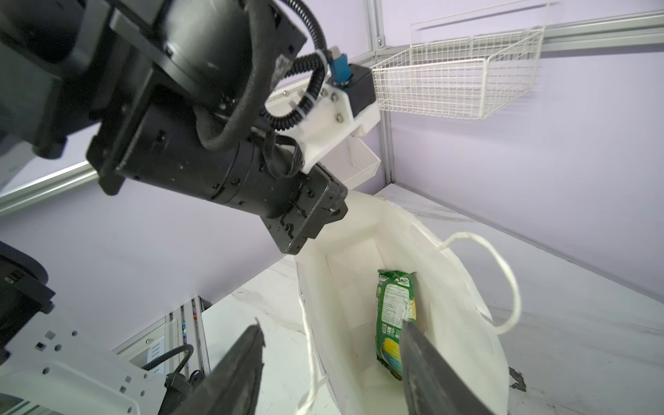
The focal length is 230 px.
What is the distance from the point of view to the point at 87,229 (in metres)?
0.47

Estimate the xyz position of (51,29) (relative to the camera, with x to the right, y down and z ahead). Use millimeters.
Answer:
(-121, -72, 96)

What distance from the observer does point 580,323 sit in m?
0.41

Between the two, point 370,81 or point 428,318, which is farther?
point 428,318

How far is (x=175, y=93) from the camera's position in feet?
0.37

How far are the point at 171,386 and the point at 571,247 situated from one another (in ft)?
2.53

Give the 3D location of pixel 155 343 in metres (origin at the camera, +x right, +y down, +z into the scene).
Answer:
(-0.438, 0.314, 0.580)

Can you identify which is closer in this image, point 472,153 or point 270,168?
point 270,168

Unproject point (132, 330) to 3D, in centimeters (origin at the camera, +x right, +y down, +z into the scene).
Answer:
(-51.5, 29.7, 60.1)

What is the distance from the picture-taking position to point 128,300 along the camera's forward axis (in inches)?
22.36

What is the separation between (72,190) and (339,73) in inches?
22.53

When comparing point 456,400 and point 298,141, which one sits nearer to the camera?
point 456,400

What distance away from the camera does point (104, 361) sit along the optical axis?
267 mm

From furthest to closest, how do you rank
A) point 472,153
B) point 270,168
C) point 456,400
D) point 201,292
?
point 201,292, point 472,153, point 270,168, point 456,400

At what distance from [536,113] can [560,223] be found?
228 millimetres

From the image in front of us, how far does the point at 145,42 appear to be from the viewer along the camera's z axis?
9.5 cm

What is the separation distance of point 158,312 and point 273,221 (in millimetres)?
647

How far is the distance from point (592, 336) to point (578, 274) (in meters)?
0.12

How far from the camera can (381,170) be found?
0.86m

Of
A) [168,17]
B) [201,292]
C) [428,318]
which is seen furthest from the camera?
[201,292]

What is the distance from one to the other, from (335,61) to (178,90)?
0.11 m

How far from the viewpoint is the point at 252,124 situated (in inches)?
4.37

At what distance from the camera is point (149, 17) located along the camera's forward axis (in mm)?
95
